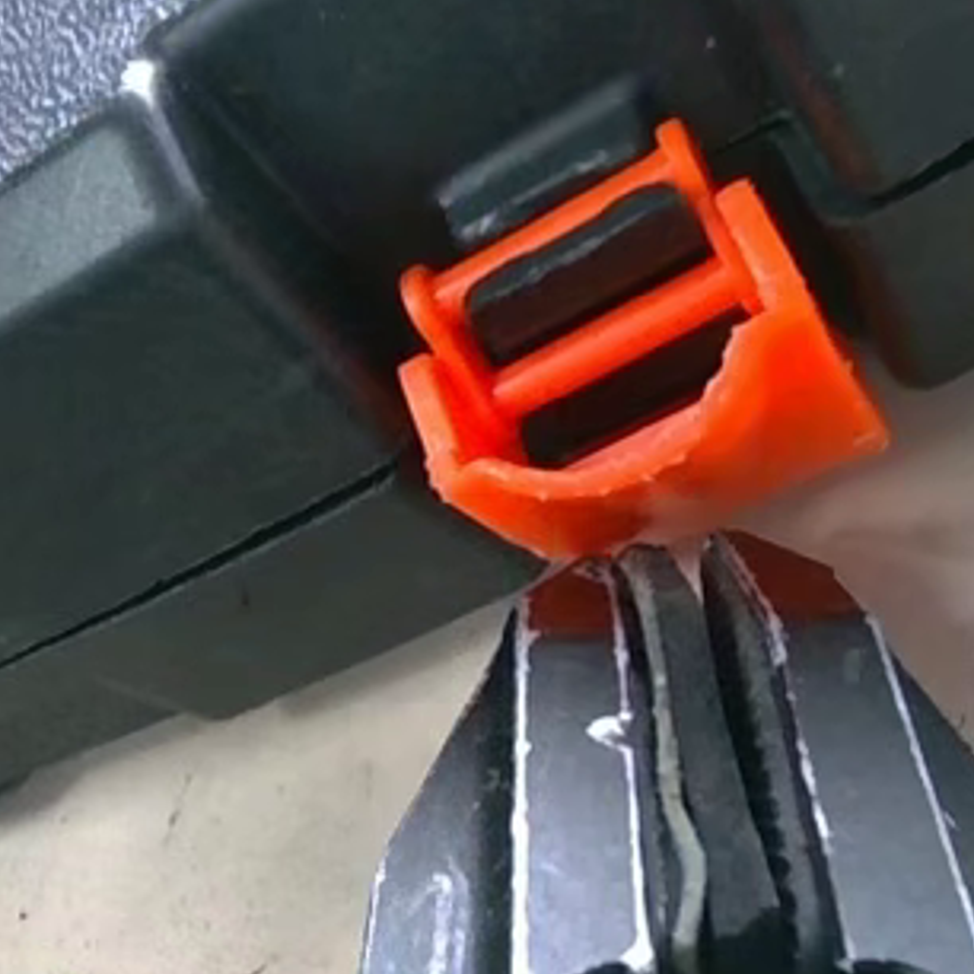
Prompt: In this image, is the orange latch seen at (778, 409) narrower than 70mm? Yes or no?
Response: yes

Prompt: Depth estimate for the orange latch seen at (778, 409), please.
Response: 8.0cm or so.

